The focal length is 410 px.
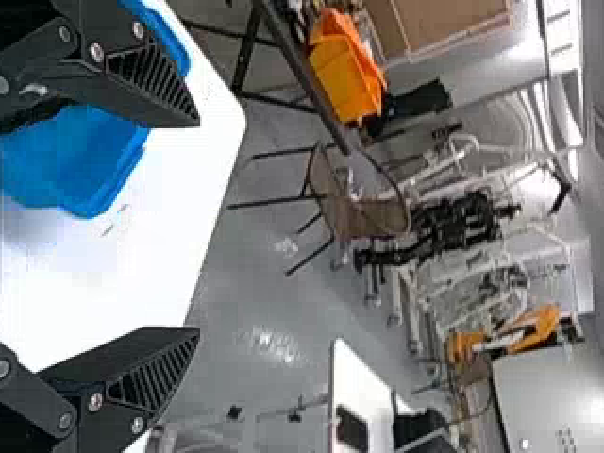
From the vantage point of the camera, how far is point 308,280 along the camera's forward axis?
266.1cm

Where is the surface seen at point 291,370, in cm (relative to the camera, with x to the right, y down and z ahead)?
(-5.0, 76.4, 218.1)

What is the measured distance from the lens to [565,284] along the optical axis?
540.2 centimetres

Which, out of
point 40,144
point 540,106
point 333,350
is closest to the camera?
point 40,144

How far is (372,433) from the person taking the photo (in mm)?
1081

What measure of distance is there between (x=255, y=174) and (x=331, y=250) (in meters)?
0.96

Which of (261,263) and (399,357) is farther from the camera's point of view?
(399,357)

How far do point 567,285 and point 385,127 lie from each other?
3.40m

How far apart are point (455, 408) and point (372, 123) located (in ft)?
11.94

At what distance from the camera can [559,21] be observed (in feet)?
11.67

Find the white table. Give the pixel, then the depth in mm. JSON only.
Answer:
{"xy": [191, 189], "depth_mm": 627}

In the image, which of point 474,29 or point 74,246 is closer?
point 74,246

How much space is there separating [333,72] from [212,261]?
989 millimetres

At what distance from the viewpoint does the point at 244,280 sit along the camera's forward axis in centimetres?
206.6

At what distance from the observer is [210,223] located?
0.64 metres

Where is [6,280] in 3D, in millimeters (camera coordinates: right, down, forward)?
(-252, 46, 375)

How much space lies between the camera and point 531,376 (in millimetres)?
7025

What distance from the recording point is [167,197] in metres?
0.58
